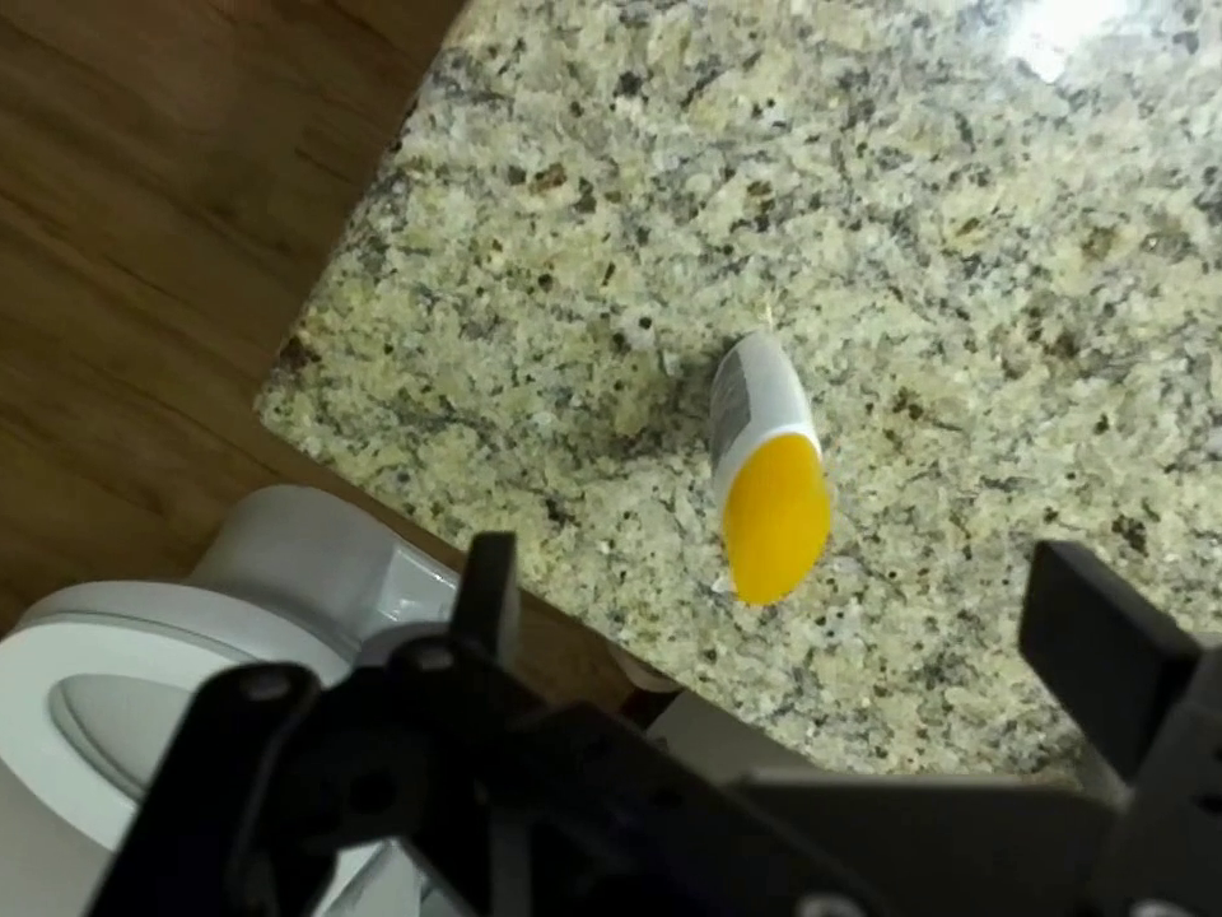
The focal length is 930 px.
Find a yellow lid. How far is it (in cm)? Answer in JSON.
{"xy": [778, 501], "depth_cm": 22.5}
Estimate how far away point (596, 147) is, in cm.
29.9
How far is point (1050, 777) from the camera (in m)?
0.396
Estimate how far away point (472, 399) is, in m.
0.341
